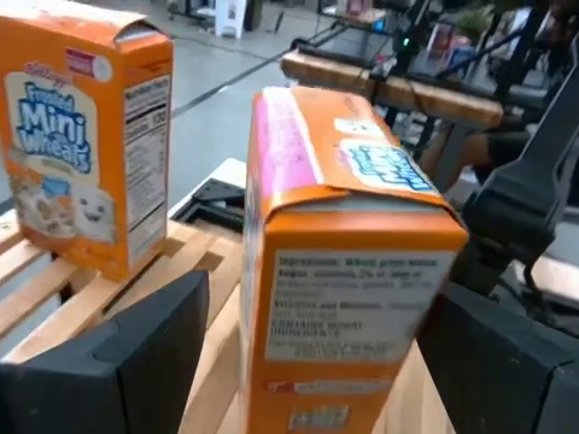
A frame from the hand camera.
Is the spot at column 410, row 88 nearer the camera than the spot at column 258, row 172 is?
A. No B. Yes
A
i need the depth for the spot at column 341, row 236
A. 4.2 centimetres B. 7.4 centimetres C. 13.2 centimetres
B
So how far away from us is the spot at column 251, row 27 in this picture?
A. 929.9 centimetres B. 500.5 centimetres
B
